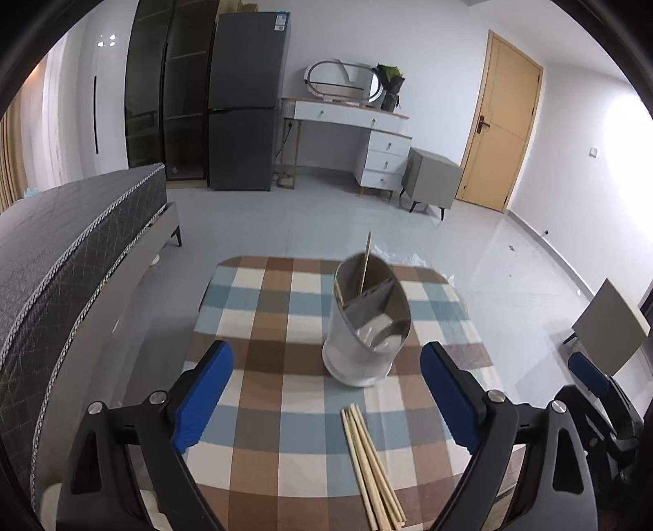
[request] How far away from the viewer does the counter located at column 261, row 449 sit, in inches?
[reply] 10.8 inches
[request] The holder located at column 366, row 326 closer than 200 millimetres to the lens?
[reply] no
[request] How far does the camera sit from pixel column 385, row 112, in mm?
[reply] 1504 millimetres
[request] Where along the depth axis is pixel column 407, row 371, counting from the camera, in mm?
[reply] 401 millimetres
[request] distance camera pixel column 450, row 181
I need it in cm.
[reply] 164.4 centimetres
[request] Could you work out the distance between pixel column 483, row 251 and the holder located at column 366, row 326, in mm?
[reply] 1676 millimetres
